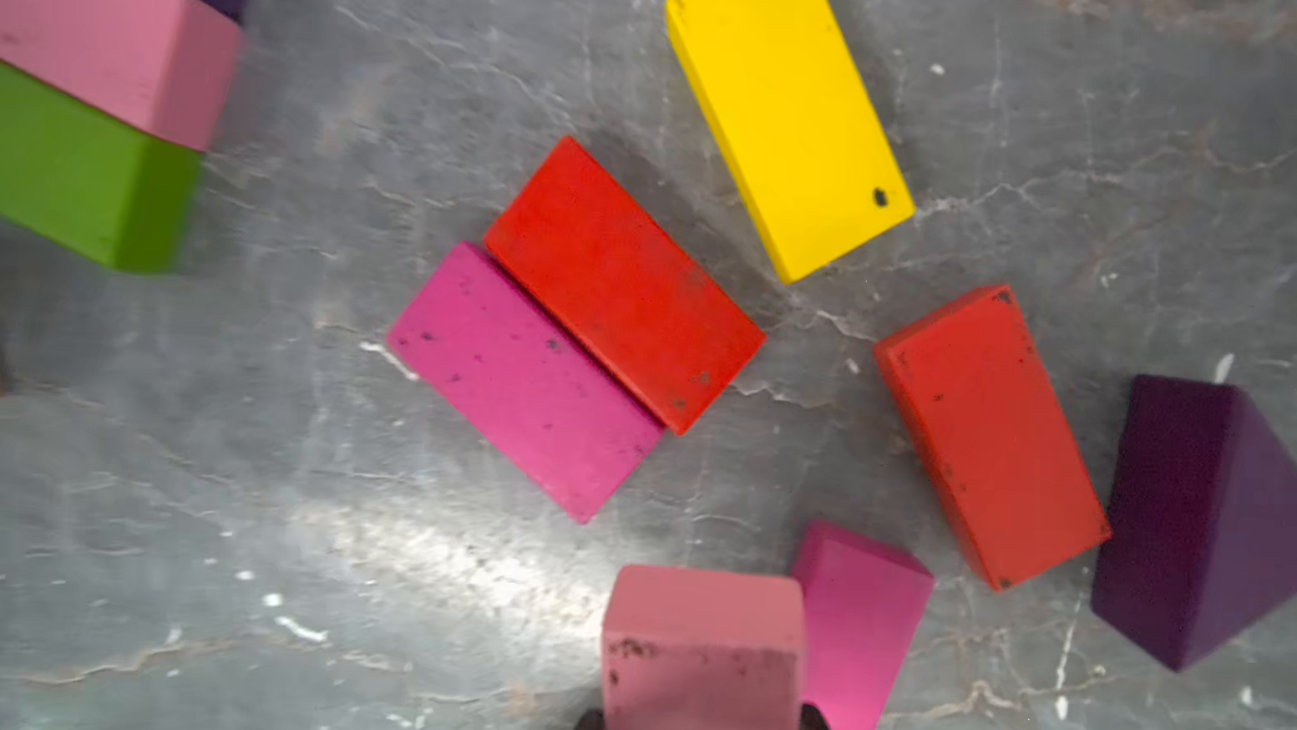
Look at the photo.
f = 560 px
Q1. Does the small pink block seen at x=476, y=339 have a width larger than 1 cm?
A1. yep

Q2. The length of the small pink block seen at x=476, y=339 is what? No need to be exact. Answer in a sentence.
A2. I make the small pink block seen at x=476, y=339 about 6 cm.

